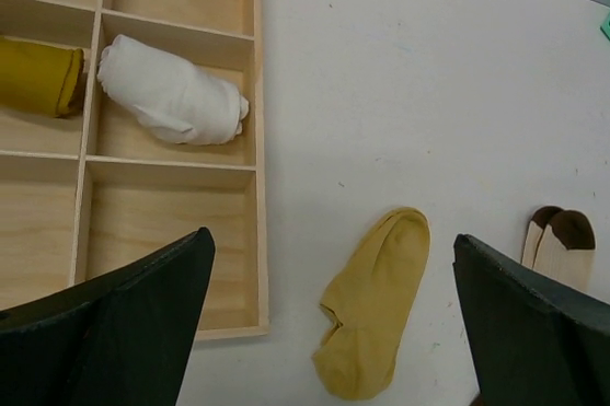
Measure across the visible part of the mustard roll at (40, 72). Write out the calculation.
Real size ≈ 4.5 cm
Edges: (35, 112), (45, 45)
Apparent size = √((45 − 35)² + (112 − 45)²) = 68 px
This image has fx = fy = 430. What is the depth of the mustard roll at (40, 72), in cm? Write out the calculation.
Depth = focal length × real size ÷ apparent size = 430 × 4.5 ÷ 68 = 28.5 cm
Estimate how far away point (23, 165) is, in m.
0.262
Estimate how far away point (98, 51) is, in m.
0.286
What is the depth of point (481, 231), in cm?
43.3
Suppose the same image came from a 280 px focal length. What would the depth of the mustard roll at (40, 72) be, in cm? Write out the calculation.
Depth = focal length × real size ÷ apparent size = 280 × 4.5 ÷ 68 = 18.5 cm
